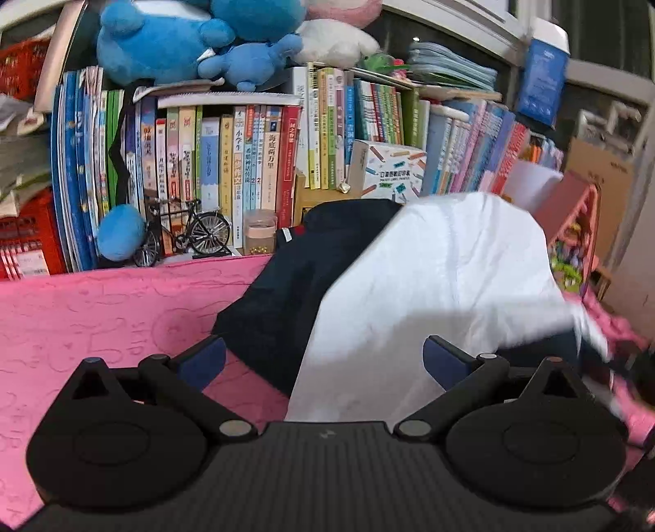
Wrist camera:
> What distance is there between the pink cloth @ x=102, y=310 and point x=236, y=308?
About 17.0 centimetres.
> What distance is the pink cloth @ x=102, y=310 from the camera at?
About 28.8 centimetres.
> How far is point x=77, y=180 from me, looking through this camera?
About 29.2 centimetres.
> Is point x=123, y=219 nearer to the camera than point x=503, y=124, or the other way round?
Point x=123, y=219.
